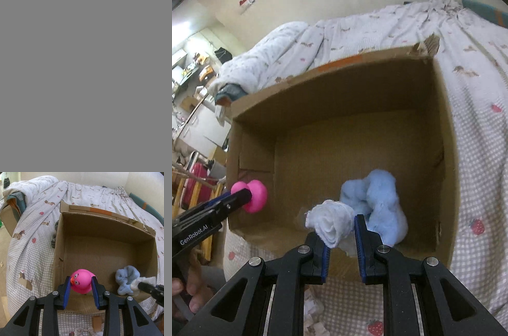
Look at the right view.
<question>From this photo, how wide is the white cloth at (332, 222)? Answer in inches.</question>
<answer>It's about 1.2 in across.</answer>
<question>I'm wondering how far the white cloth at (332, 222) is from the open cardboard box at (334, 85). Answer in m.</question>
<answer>roughly 0.135 m</answer>
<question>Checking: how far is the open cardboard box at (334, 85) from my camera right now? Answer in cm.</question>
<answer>Maybe 14.7 cm.</answer>
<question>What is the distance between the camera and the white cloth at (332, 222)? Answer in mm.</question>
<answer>The depth is 97 mm.</answer>
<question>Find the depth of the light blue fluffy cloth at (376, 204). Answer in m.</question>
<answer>The light blue fluffy cloth at (376, 204) sits about 0.148 m away.</answer>
